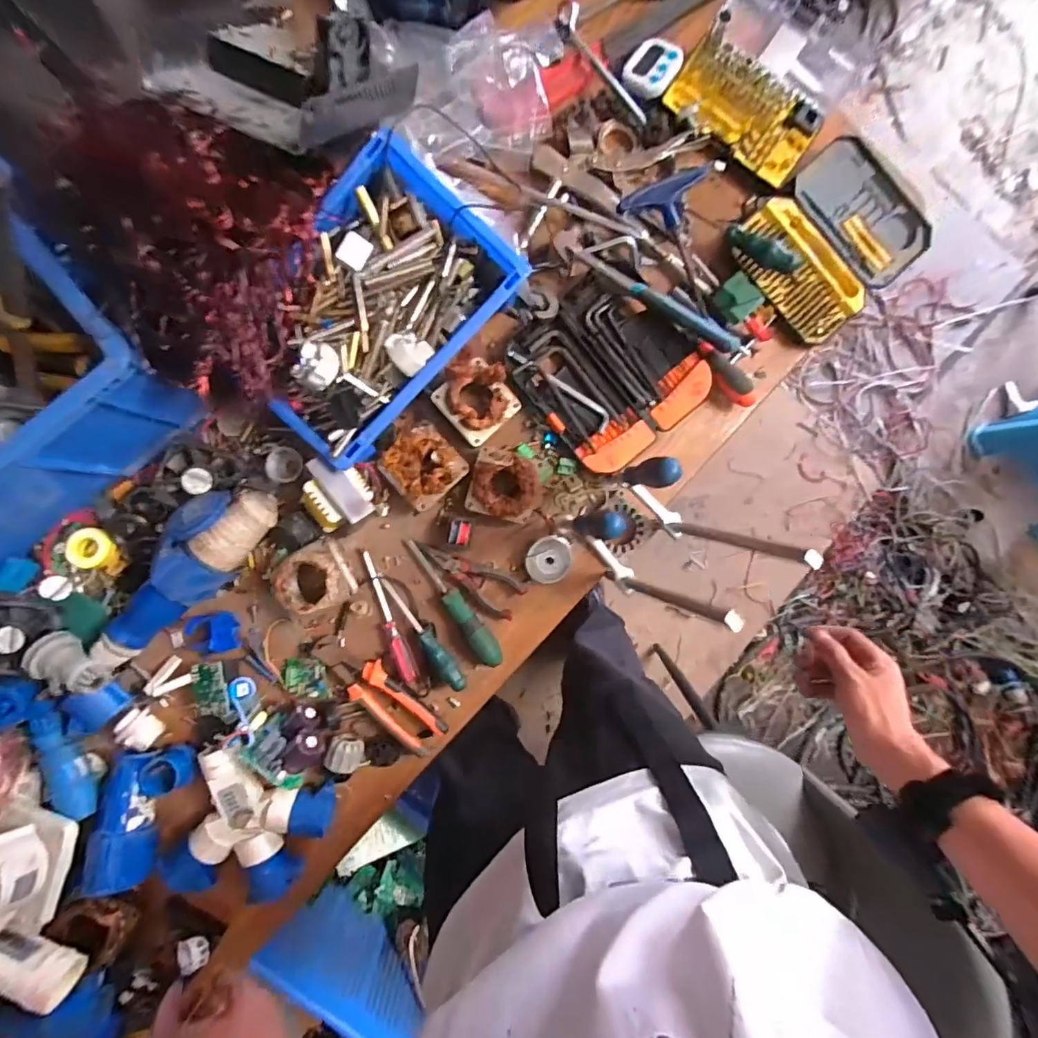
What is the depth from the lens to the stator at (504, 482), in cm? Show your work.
Edge pixels: (468, 487), (542, 487)
Actual size parallel to the image plane ≈ 9.4 cm
Apparent size = 542 − 468 = 74 px
Focal length ≈ 520 px
Depth = focal length × actual size ÷ apparent size = 520 × 9.4 ÷ 74 = 66.1 cm
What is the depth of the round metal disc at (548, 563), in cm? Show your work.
Edge pixels: (549, 535), (549, 585)
Actual size parallel to the image plane ≈ 6.4 cm
Apparent size = 585 − 535 = 50 px
Depth = focal length × actual size ÷ apparent size = 520 × 6.4 ÷ 50 = 66.6 cm
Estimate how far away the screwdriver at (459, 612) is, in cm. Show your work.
Edge pixels: (411, 540), (496, 666)
Actual size parallel to the image plane ≈ 19.2 cm
Apparent size = √((496 − 411)² + (666 − 540)²) = 152 px
Depth = focal length × actual size ÷ apparent size = 520 × 19.2 ÷ 152 = 65.7 cm
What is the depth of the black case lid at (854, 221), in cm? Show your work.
Edge pixels: (815, 155), (906, 269)
Actual size parallel to the image plane ≈ 19.0 cm
Apparent size = √((906 − 815)² + (269 − 155)²) = 146 px
Depth = focal length × actual size ÷ apparent size = 520 × 19.0 ÷ 146 = 67.7 cm
